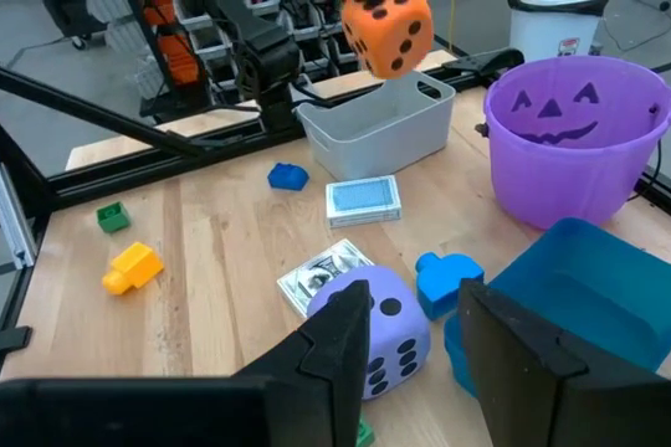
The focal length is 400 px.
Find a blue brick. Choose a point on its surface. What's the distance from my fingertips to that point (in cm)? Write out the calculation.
Where the fingertips would meet: at (412, 294), depth ≈ 10.9 cm
Blue brick: at (287, 178), depth ≈ 55.3 cm
Ahead = object depth − fingertip depth = 55.3 − 10.9 = 44.4 cm
Right of the fingertips ≈ -12.9 cm
Down from the fingertips ≈ -8.4 cm
Distance = √(ahead² + right² + down²) = √(44.4² + (-12.9)² + (-8.4)²) = 47.0 cm
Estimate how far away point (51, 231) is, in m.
0.545
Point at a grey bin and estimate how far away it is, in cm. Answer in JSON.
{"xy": [378, 132], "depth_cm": 49.8}
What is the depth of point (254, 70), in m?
0.561
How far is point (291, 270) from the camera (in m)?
0.453
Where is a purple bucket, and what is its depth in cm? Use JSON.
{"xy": [579, 109], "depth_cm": 48.4}
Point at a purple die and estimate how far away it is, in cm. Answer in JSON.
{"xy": [400, 324], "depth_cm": 30.2}
